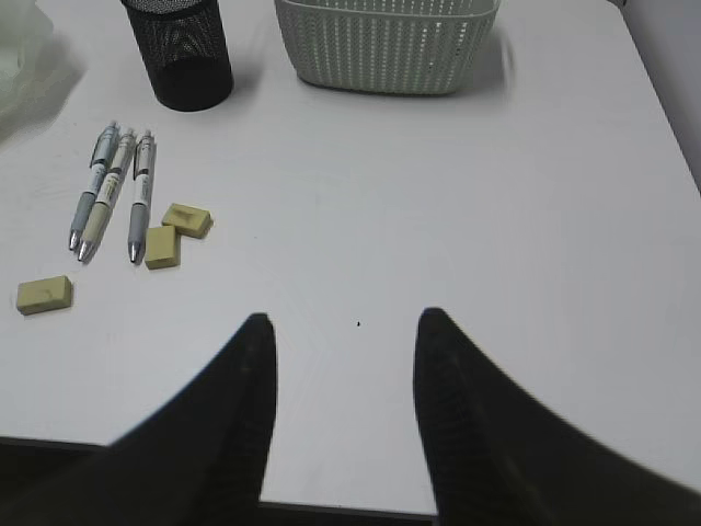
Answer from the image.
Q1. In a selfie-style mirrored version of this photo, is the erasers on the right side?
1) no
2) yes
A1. 2

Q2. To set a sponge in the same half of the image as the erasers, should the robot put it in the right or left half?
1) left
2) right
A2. 1

